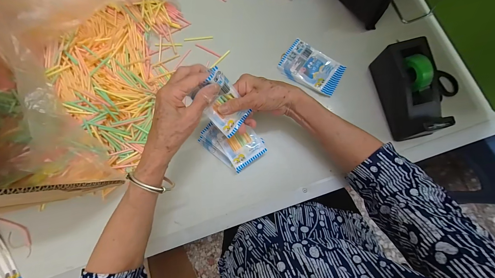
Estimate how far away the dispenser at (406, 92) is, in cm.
34.6
